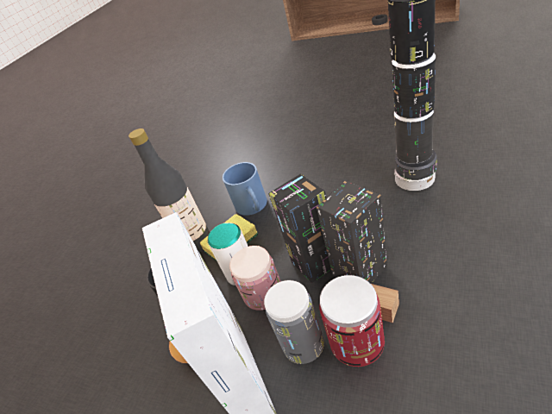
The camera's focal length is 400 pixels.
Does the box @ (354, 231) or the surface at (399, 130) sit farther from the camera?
surface at (399, 130)
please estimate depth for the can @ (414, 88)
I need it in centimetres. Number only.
72.6
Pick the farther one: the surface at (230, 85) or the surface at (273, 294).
surface at (230, 85)
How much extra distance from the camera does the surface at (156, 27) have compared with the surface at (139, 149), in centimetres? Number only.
165.8
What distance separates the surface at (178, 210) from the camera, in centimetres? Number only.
82.6
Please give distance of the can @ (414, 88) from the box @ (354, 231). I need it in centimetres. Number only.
30.0
